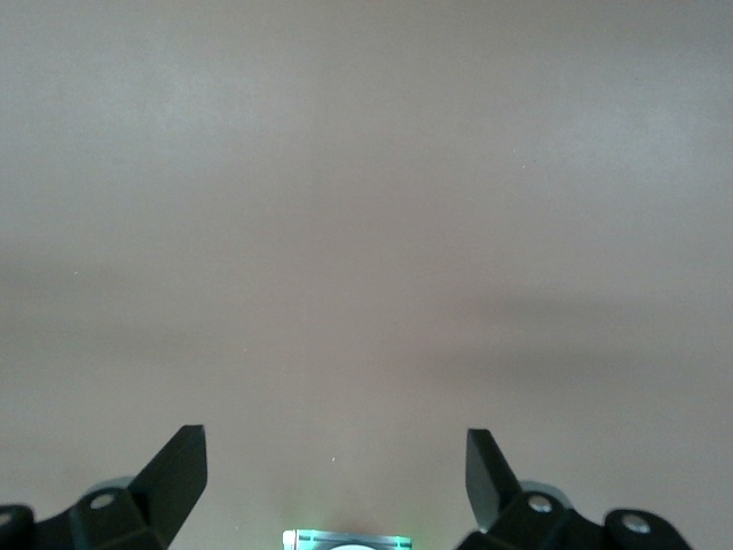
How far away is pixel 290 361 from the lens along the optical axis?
0.61 metres

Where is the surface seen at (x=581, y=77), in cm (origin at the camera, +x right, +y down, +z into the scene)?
(25.6, -24.1, 53.1)

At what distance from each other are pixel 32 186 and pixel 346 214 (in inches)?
16.00

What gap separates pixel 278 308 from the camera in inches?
23.41

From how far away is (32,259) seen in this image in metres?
0.58

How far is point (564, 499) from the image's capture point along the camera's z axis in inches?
25.41

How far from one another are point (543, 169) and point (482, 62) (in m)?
0.15

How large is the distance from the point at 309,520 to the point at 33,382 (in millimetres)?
444

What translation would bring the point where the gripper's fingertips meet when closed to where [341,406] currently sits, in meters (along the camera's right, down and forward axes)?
(-0.028, 0.122, 0.458)

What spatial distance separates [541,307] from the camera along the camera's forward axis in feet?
1.93

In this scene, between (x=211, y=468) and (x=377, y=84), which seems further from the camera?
(x=211, y=468)

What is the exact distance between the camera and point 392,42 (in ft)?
1.73

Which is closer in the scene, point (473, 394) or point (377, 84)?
point (377, 84)

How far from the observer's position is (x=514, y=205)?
0.56m

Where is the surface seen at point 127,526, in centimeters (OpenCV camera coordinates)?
(-5.6, 5.7, 10.1)

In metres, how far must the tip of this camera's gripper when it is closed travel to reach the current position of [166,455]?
0.06

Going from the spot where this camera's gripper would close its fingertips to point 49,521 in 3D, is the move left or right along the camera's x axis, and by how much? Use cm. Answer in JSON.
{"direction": "left", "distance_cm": 6.5}

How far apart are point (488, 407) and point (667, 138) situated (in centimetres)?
41.5

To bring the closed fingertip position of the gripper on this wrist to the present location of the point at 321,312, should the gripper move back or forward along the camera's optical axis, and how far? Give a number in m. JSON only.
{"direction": "forward", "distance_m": 0.431}

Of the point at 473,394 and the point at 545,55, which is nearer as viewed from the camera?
the point at 545,55

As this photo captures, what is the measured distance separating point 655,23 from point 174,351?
2.403ft

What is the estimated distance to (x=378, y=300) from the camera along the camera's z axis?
23.23 inches

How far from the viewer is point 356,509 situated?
25.78 inches

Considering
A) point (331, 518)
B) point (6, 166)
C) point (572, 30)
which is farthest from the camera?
point (331, 518)

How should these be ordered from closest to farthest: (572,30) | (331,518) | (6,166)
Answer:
(572,30) < (6,166) < (331,518)

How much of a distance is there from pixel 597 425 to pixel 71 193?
0.78 metres

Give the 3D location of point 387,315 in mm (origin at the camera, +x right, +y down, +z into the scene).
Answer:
(24, 52, 594)
